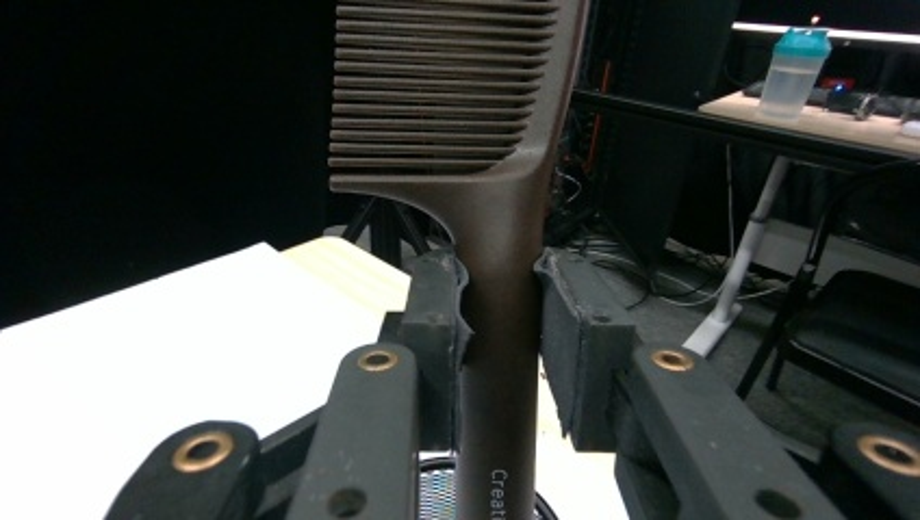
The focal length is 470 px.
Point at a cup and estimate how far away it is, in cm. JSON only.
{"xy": [803, 46], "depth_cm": 86.5}
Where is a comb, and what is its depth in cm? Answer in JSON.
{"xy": [454, 68], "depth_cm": 8.2}
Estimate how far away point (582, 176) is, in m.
1.972
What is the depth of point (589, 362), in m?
0.072
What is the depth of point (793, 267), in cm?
132.9
